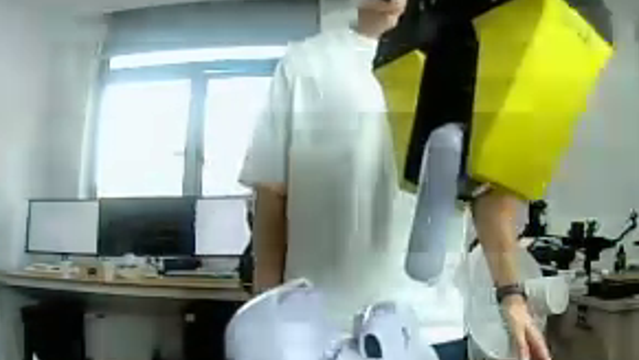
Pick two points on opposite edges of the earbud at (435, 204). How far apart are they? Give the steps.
True size ~ 3.4 cm
Edges: (423, 282), (449, 124)
Size in pixels = sqrt((449 - 423)**2 + (282 - 124)**2) = 160 px
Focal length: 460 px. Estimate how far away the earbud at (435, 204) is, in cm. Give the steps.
Depth = focal length * true size / size in pixels = 460 * 3.4 / 160 = 9.8 cm
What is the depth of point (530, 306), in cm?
109.7
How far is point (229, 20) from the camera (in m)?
2.81
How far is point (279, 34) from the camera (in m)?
2.84
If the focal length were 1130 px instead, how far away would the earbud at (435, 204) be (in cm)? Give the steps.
Depth = focal length * true size / size in pixels = 1130 * 3.4 / 160 = 24.0 cm
